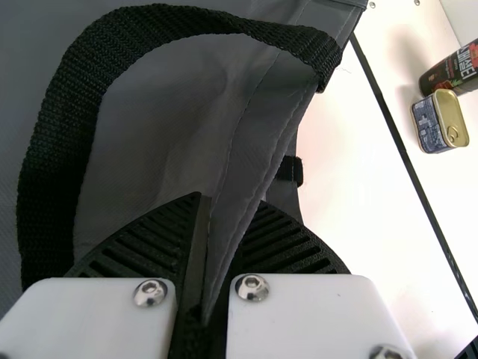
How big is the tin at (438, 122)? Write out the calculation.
Real span: about 9.3 cm
Edges: (431, 95), (446, 149)
Span in the image = sqrt((446 - 431)^2 + (149 - 95)^2) = 56 px
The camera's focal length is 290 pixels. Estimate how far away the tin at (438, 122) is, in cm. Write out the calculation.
Depth = focal length * real span / span in the image = 290 * 9.3 / 56 = 48.2 cm
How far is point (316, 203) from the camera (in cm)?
38.4
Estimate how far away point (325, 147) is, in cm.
41.0
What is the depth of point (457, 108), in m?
0.482
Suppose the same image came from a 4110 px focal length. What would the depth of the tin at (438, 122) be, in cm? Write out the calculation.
Depth = focal length * real span / span in the image = 4110 * 9.3 / 56 = 682.6 cm
